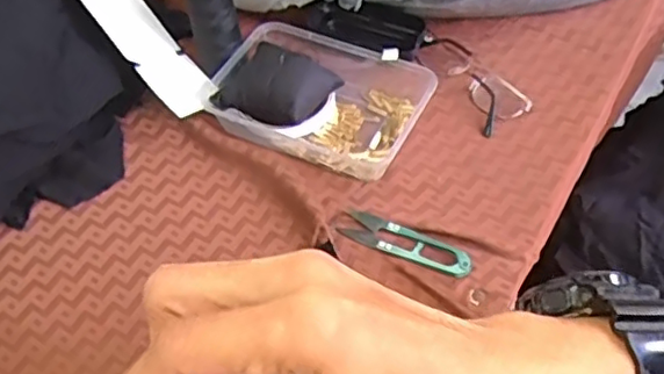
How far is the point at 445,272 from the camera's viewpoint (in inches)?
19.45

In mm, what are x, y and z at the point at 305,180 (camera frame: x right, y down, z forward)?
(-21, -5, 540)

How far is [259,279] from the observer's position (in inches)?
8.72

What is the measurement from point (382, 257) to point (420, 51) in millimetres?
226

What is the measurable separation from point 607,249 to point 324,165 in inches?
9.98

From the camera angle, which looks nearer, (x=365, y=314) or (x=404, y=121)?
(x=365, y=314)

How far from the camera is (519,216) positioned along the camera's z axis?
522 mm

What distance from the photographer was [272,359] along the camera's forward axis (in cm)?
20.2

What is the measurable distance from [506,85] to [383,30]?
5.24 inches

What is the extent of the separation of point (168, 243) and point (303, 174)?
11.7 centimetres

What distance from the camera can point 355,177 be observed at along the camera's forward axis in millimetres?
551

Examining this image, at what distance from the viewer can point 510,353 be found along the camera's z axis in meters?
0.23

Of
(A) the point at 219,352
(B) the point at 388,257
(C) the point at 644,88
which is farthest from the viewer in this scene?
(C) the point at 644,88

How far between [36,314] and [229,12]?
0.28 metres

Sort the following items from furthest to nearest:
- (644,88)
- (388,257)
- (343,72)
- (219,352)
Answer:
(644,88)
(343,72)
(388,257)
(219,352)

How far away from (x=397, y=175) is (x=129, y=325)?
0.762 feet

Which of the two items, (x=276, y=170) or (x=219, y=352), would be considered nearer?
(x=219, y=352)

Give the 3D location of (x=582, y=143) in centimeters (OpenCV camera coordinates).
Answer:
(20.5, -3.6, 56.2)

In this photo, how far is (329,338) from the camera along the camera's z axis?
203 millimetres

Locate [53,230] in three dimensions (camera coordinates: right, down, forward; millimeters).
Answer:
(-219, 34, 538)

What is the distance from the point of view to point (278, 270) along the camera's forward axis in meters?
0.22

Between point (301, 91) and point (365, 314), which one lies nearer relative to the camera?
point (365, 314)

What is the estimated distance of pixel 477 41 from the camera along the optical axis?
0.64 m
